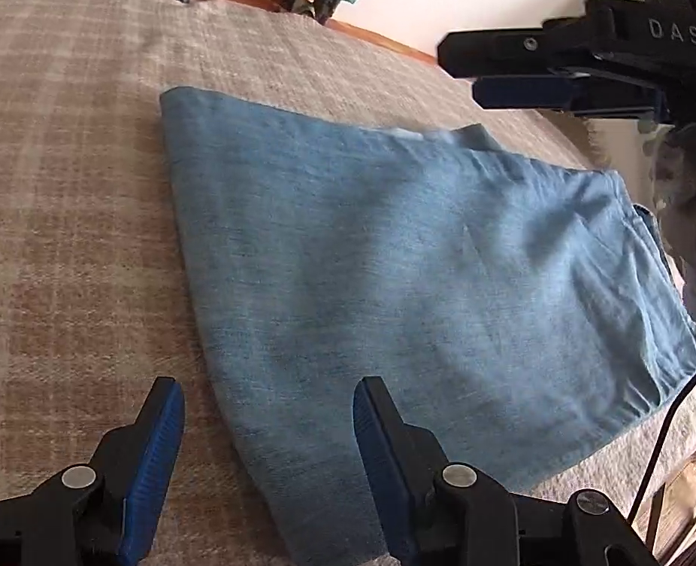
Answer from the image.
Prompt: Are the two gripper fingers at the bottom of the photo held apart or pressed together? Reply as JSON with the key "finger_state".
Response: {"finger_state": "apart"}

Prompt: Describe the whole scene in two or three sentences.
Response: A piece of blue cloth, which looks like a folded garment, lies on a brownish surface covered in a plaid-patterned fabric. Black gripper fingers with blue pads reach in from the bottom edge, and another black gripper with a blue pad enters from the upper right. A dark cable hangs at the lower right.

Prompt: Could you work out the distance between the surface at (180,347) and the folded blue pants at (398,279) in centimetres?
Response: 10.4 cm.

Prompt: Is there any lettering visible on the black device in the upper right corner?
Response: Yes, pale letters are visible.

